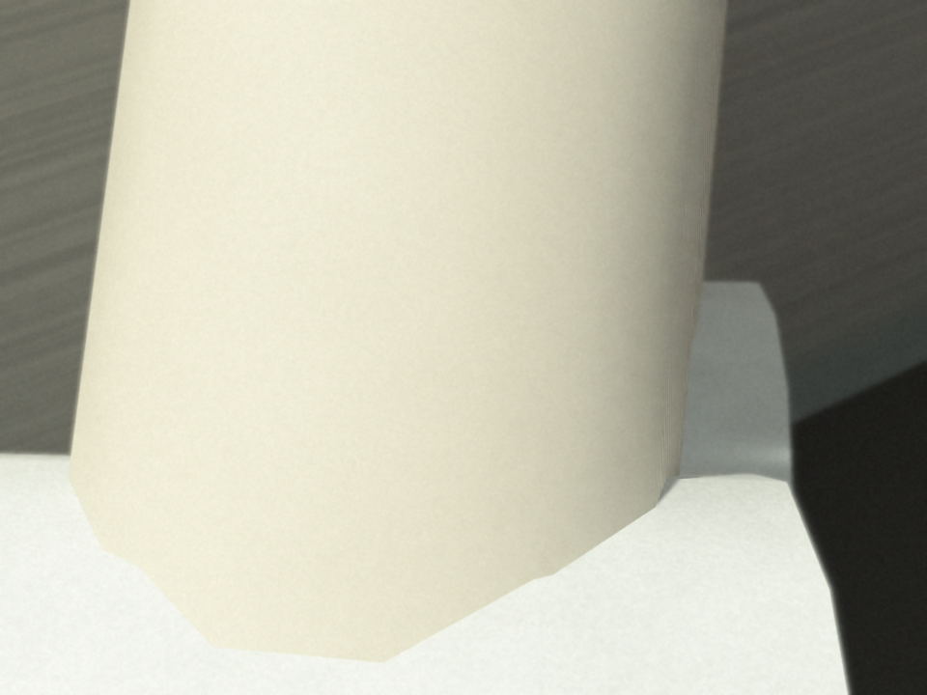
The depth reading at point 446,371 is 11.5 centimetres.
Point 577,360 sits 12.0 centimetres from the camera.
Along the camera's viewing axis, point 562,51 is 12.0 centimetres out.
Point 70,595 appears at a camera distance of 11.8 centimetres.
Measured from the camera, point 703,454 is 24.6 centimetres away.
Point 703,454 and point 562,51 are 14.2 centimetres apart.
